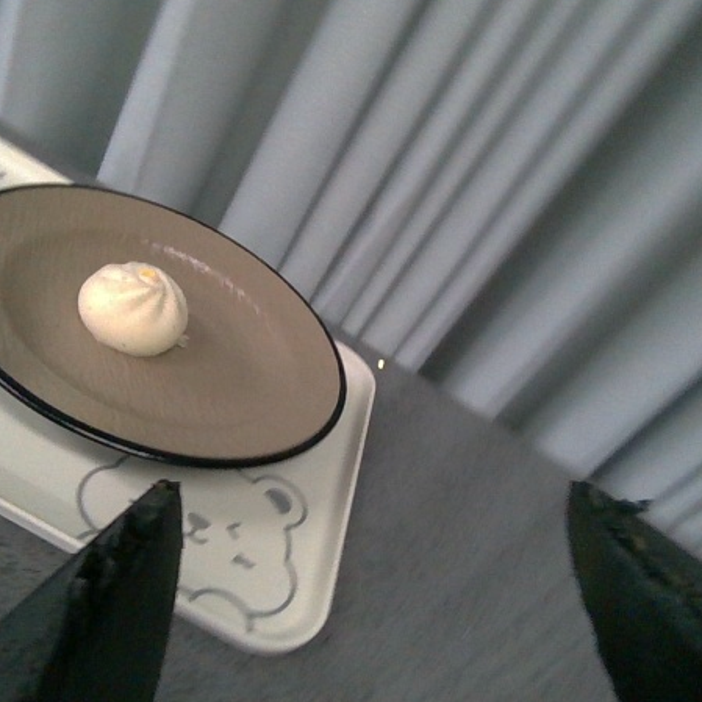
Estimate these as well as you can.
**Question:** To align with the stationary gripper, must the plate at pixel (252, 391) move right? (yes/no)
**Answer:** yes

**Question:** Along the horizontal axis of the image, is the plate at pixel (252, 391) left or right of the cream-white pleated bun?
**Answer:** right

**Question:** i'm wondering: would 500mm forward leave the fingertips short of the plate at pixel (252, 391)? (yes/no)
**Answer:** no

